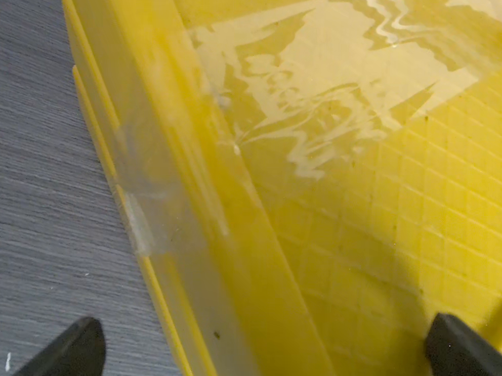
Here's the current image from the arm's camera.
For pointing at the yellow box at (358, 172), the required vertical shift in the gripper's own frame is up.
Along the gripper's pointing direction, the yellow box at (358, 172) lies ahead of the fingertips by 2 centimetres.
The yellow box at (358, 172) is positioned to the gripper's right.
